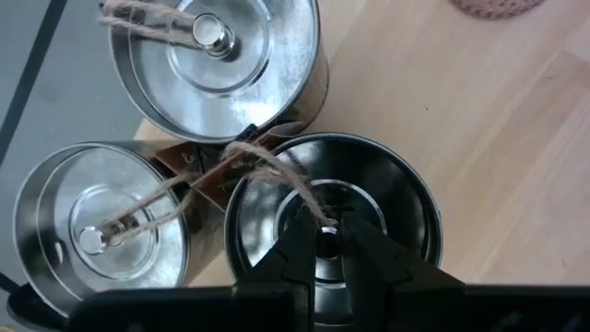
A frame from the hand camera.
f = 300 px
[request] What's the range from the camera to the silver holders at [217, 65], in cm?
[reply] The silver holders at [217, 65] is at a depth of 11.2 centimetres.
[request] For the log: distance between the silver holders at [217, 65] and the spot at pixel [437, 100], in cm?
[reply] The 3D distance between the silver holders at [217, 65] and the spot at pixel [437, 100] comes to 12.6 centimetres.
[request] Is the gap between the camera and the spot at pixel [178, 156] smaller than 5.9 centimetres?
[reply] No.
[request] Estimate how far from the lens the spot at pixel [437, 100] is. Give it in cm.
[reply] From the viewpoint of this photo, the spot at pixel [437, 100] is 17.1 centimetres away.
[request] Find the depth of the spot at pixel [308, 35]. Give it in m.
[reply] From the viewpoint of this photo, the spot at pixel [308, 35] is 0.104 metres away.
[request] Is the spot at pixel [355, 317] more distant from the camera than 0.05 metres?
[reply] Yes.
